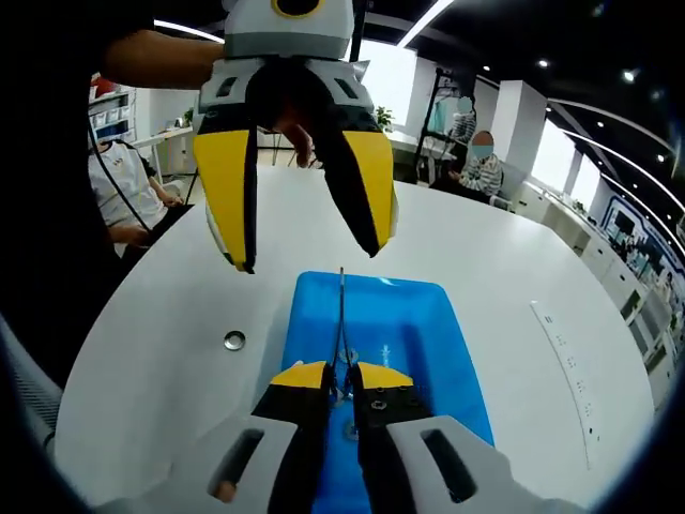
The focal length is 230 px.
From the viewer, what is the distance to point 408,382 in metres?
0.083

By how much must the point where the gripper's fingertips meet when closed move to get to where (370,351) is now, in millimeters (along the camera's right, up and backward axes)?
(19, -14, -54)

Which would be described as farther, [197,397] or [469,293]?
[469,293]

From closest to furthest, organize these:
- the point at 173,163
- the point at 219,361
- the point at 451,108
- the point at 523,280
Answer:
the point at 219,361 → the point at 523,280 → the point at 451,108 → the point at 173,163

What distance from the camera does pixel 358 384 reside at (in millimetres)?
90

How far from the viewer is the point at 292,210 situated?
368 millimetres

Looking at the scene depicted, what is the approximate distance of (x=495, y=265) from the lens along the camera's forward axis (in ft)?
1.077

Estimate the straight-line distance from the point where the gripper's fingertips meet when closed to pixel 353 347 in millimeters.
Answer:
57

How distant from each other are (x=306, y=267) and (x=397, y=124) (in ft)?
13.774

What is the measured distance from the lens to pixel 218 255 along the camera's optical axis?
251 mm

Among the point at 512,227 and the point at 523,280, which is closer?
the point at 523,280

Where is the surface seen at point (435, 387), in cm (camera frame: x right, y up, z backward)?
(7.2, -9.9, -14.8)

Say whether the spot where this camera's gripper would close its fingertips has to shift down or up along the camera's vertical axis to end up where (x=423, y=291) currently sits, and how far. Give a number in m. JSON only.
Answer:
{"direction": "up", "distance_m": 0.036}

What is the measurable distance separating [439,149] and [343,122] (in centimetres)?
214.2

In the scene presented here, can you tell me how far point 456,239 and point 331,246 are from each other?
0.235m

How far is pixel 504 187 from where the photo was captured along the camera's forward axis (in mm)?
1675

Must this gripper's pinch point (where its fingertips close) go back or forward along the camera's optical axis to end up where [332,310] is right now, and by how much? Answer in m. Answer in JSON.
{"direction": "forward", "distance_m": 0.065}

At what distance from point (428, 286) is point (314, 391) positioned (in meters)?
0.137

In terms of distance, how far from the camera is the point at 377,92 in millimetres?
3113

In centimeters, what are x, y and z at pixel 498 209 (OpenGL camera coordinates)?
(52.5, 17.9, -62.3)

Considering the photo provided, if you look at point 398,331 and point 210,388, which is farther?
point 398,331

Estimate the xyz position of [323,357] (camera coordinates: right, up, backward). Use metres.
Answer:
(-0.016, -0.077, -0.171)

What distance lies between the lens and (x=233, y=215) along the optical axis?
63mm

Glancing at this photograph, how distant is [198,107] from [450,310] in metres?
0.200

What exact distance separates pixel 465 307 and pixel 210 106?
0.953ft

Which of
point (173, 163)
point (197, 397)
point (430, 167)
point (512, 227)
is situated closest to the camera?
point (197, 397)

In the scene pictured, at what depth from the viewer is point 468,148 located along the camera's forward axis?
5.383 ft
